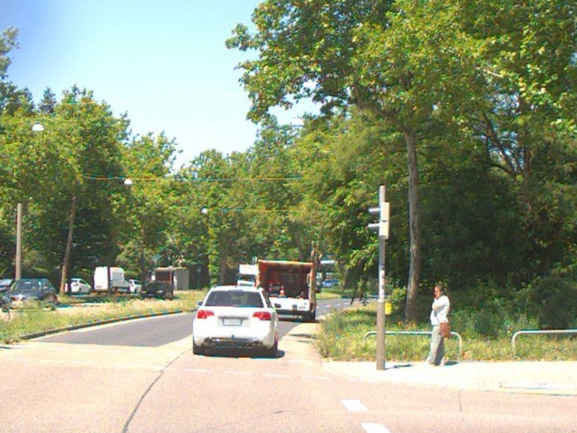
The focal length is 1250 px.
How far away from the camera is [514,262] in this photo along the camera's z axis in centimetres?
4156

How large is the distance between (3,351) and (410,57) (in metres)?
10.5

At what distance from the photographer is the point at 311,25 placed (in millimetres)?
36196

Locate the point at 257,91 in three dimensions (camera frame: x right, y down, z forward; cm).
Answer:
(-89, -330, 3506)

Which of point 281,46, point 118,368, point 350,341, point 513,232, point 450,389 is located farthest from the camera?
point 513,232

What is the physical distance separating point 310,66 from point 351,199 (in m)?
14.7

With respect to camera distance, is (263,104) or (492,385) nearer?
(492,385)

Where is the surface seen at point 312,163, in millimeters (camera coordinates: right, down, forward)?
(988, -2055, 51231)

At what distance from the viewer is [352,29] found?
34.9 m

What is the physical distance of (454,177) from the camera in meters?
42.3

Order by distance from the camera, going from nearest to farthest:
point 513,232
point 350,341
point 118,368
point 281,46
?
1. point 118,368
2. point 350,341
3. point 281,46
4. point 513,232

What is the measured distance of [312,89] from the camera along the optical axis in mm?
37400

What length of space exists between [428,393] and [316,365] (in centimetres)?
524

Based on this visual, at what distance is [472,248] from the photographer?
40.5 meters

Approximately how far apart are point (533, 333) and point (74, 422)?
1857 centimetres

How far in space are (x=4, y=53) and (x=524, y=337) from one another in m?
48.5

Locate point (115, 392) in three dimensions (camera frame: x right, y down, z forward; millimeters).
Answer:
(-2341, 2270, 16808)

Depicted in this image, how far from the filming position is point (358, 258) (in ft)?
174

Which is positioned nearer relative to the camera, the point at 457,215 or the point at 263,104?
the point at 263,104

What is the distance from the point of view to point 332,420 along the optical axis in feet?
46.4

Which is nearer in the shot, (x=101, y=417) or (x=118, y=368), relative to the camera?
(x=101, y=417)

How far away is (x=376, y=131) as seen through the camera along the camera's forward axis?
143 feet

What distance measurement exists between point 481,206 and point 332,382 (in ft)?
69.2
